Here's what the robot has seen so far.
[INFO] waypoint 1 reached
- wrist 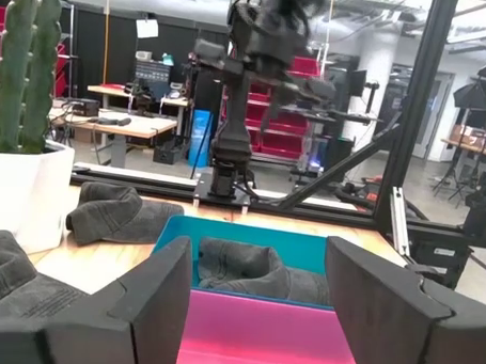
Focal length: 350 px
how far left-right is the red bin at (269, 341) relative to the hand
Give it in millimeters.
31 mm to the right.
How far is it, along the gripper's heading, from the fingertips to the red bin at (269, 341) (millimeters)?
188 mm.
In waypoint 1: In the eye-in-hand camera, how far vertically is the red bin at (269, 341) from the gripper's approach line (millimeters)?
209 mm down.
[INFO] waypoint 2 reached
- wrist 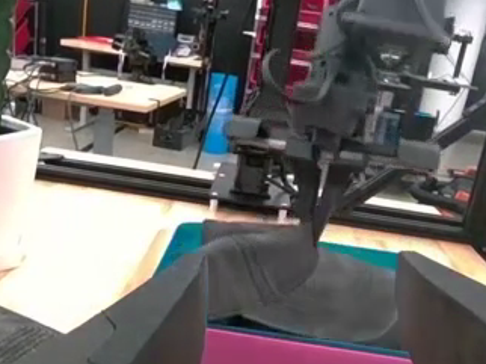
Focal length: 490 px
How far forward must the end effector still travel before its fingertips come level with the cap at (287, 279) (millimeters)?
244 mm.
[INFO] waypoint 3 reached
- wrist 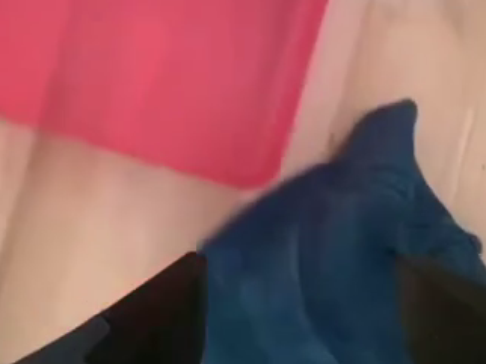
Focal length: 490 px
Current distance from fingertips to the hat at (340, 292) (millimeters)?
185 mm.
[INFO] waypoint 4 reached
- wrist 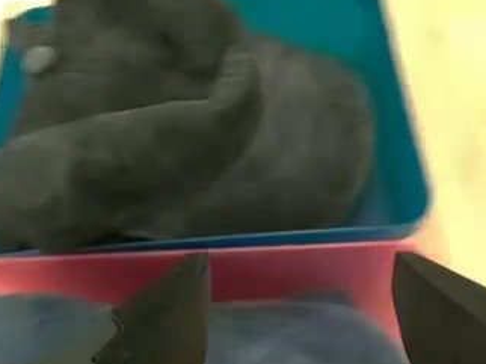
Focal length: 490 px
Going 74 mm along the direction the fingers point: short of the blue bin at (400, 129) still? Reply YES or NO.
YES.
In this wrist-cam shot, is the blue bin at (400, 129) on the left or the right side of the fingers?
Right.
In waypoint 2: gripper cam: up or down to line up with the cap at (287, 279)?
Down.
